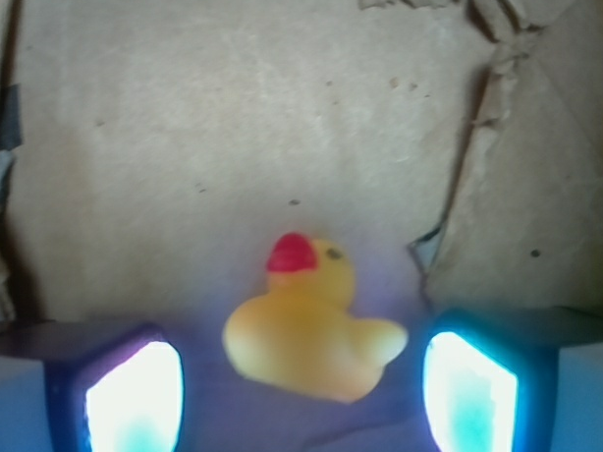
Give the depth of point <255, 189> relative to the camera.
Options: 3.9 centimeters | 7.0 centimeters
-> 7.0 centimeters
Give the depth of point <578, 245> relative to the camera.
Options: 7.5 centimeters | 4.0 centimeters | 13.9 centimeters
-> 7.5 centimeters
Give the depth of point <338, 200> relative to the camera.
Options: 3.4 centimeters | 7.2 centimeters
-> 7.2 centimeters
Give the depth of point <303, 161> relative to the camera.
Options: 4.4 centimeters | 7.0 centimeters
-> 7.0 centimeters
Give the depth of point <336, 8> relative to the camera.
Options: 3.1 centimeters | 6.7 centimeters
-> 6.7 centimeters
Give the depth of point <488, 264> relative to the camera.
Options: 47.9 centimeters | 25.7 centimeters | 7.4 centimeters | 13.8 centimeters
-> 7.4 centimeters
